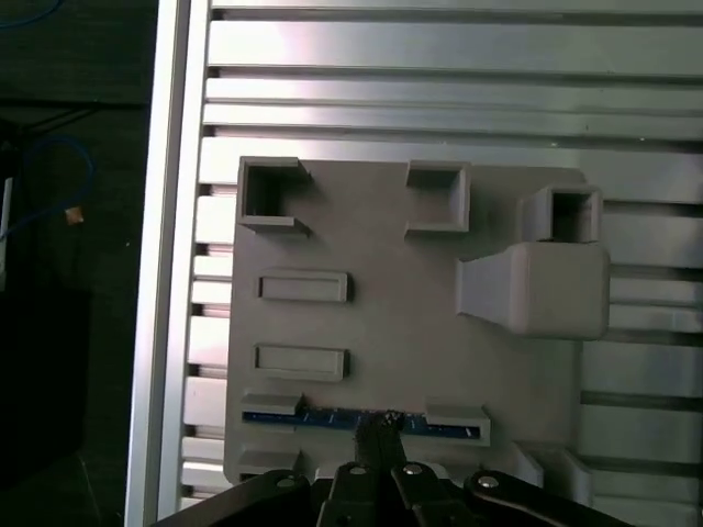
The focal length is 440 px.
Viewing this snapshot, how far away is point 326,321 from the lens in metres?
0.271

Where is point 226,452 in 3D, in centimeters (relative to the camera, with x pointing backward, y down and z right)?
(-27.4, 11.6, -7.8)

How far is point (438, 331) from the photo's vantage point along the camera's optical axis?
0.266 meters

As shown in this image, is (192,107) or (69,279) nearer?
(192,107)

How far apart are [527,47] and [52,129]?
50.63 inches

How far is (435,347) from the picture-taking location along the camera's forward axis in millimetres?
266

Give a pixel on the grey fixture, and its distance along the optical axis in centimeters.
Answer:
(406, 331), 26.7 centimeters

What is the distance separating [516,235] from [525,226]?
0.036ft

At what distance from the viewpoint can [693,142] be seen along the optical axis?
26.6 centimetres

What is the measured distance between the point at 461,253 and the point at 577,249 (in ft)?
0.450

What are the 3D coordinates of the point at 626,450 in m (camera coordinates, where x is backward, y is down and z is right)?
(-0.263, 0.111, 0.169)

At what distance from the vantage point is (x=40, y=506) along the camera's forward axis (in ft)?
3.729

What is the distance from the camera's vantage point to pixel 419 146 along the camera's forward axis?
0.906 ft

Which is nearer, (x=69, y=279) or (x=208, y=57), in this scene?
(x=208, y=57)

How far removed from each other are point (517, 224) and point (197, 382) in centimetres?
22.6

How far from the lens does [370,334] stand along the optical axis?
0.269 m

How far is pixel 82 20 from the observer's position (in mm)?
1188

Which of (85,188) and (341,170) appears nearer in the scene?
(341,170)
